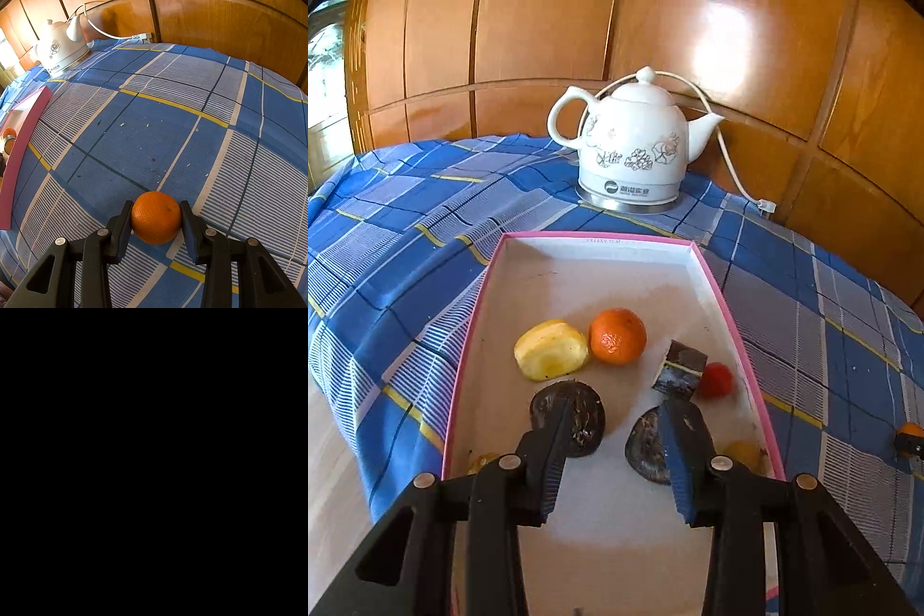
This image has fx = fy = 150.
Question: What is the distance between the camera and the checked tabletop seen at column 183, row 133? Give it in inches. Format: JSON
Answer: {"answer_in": 6.2}

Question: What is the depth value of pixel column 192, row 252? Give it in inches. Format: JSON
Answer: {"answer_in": 2.6}

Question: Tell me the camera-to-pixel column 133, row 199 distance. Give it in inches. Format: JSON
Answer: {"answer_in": 5.1}

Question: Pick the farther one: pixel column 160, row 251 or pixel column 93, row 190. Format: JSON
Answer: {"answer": "pixel column 93, row 190"}

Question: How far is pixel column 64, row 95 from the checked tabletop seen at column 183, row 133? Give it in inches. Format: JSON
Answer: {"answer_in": 9.8}

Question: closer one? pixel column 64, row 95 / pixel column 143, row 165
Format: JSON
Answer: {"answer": "pixel column 143, row 165"}

